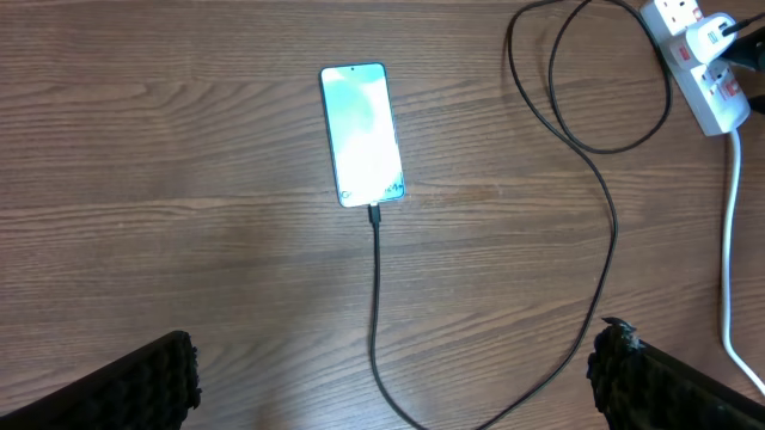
<question>Sideways and up-down adjustment to point the claw at the phone at (x=354, y=84)?</question>
<answer>3.3 centimeters left and 1.3 centimeters up to line up with the phone at (x=354, y=84).</answer>
<question>distance camera the phone at (x=354, y=84)</question>
<answer>43.8 centimeters or so.</answer>
